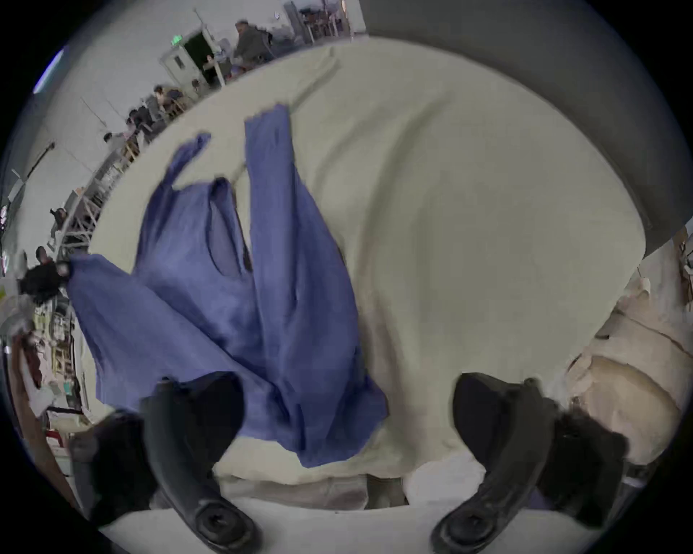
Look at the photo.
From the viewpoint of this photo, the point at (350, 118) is 23.9 centimetres away.
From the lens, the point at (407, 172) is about 19.7 centimetres away.
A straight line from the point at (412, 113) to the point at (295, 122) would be 18.2 centimetres long.
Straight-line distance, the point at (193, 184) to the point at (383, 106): 33.8 centimetres.
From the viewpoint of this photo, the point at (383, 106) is 23.8 centimetres away.
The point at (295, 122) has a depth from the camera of 26.3 centimetres.
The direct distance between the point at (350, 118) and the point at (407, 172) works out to 13.8 centimetres.
